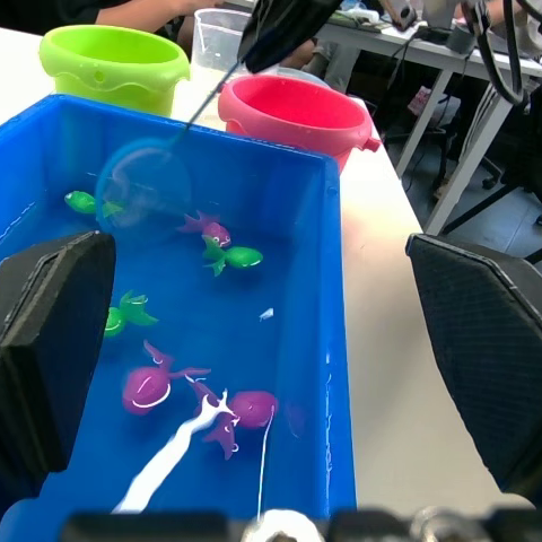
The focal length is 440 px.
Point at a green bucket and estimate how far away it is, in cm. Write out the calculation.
Location: (127, 78)
Opposite edges: (39, 48), (179, 79)
Apparent size = sqrt((179 - 39)**2 + (79 - 48)**2) = 143 px
Physical size ~ 10.7 cm
Depth = focal length * physical size / apparent size = 440 * 10.7 / 143 = 32.9 cm
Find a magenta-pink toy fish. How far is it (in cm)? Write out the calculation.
Location: (207, 225)
Opposite edges: (186, 219), (229, 235)
Apparent size = sqrt((229 - 186)**2 + (235 - 219)**2) = 46 px
Physical size ~ 3.2 cm
Depth = focal length * physical size / apparent size = 440 * 3.2 / 46 = 30.6 cm
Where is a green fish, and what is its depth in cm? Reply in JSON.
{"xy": [242, 256], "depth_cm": 27.8}
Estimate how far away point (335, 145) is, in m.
0.291
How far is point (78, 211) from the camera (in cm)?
29.6
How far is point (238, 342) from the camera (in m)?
0.231
